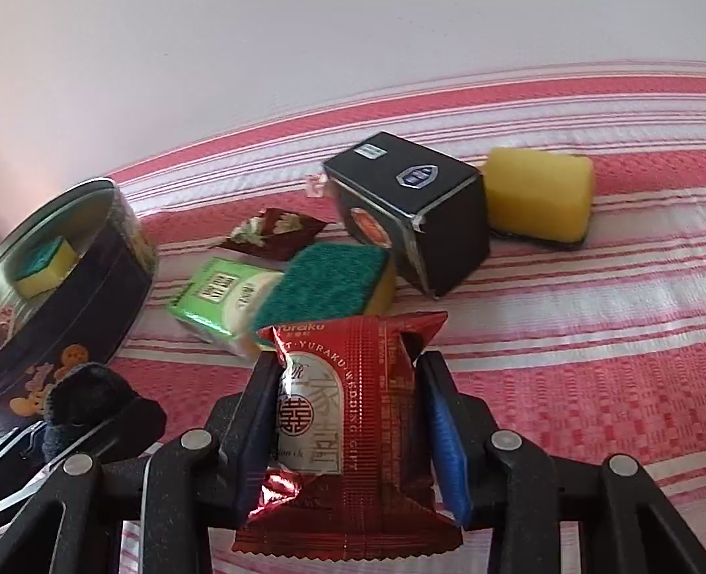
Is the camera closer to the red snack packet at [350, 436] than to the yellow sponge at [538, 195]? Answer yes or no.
Yes.
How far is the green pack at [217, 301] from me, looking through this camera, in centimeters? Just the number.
21.3
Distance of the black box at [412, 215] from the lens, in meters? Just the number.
0.172
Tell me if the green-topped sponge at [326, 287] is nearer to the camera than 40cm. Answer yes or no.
Yes.
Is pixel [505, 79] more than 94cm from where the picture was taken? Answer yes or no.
No.
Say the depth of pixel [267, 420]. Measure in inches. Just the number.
3.6
